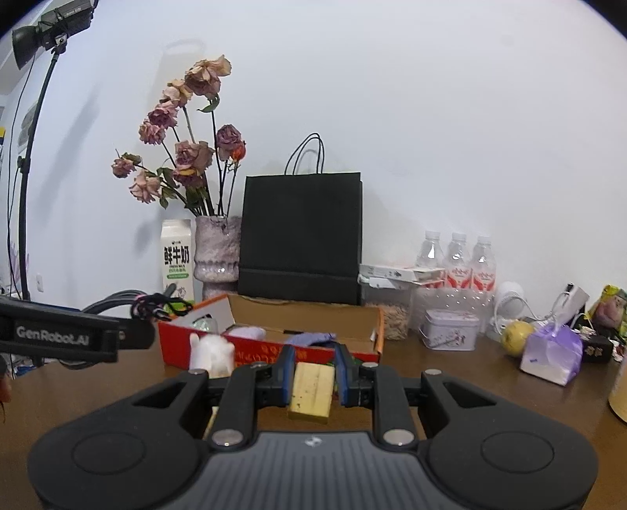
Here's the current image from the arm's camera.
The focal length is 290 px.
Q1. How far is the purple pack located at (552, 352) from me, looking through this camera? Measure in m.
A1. 0.346 m or so.

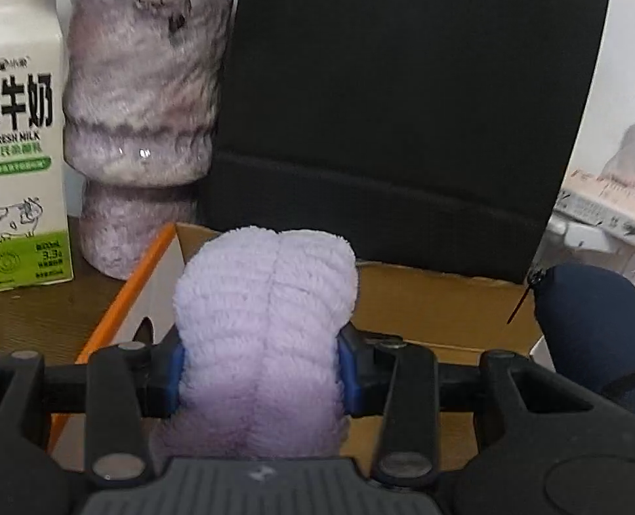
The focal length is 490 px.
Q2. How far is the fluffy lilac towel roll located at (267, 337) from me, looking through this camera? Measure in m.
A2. 0.119 m or so.

